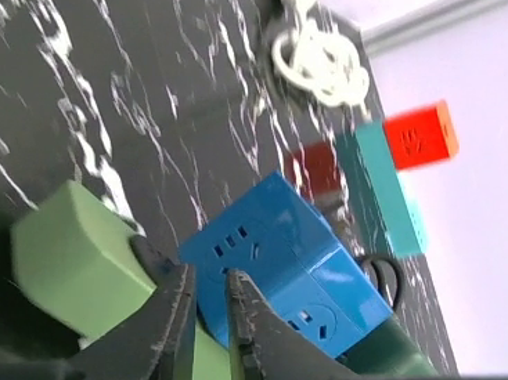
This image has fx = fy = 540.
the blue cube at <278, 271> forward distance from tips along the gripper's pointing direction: 3.0 centimeters.
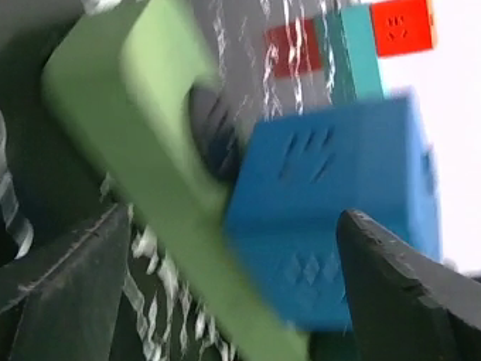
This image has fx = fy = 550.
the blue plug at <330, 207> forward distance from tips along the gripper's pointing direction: 1.3 centimeters.
